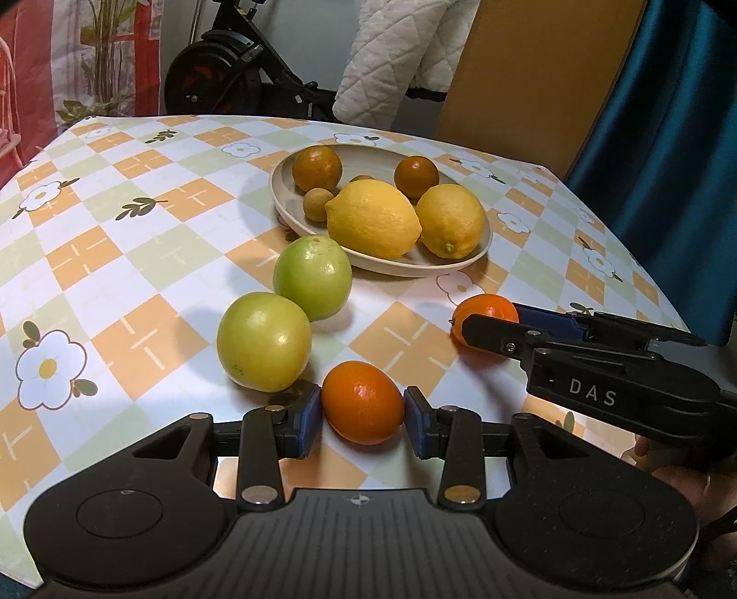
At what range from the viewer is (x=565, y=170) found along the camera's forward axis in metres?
0.614

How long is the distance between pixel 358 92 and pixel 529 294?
0.708 m

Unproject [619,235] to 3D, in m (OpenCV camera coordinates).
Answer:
(0.523, -0.155, 0.535)

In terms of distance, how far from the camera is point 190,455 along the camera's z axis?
71 mm

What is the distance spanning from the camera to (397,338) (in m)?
0.215

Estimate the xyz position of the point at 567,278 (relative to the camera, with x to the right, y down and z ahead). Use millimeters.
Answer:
(218, -35, 314)

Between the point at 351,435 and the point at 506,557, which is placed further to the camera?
the point at 351,435

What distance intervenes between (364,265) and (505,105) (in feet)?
1.975

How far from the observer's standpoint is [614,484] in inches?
2.05

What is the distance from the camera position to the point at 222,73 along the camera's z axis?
0.920 meters

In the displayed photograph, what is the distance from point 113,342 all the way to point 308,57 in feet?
4.590

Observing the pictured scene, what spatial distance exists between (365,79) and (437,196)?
2.174 feet

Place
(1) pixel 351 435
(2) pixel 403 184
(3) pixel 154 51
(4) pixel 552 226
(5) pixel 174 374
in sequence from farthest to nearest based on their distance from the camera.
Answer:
1. (3) pixel 154 51
2. (4) pixel 552 226
3. (2) pixel 403 184
4. (5) pixel 174 374
5. (1) pixel 351 435

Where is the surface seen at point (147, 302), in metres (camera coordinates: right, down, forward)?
(-0.134, -0.006, 0.188)

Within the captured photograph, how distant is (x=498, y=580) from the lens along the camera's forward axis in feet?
0.122

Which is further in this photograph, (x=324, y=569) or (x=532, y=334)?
(x=532, y=334)

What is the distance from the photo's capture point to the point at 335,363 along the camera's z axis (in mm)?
192

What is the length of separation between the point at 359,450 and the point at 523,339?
9.9 centimetres

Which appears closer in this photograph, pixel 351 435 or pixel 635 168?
pixel 351 435

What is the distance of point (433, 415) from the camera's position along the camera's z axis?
0.116 m

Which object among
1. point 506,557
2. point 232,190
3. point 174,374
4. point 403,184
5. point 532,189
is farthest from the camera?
point 532,189

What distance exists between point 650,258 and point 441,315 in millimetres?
566

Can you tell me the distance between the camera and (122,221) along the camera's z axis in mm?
227
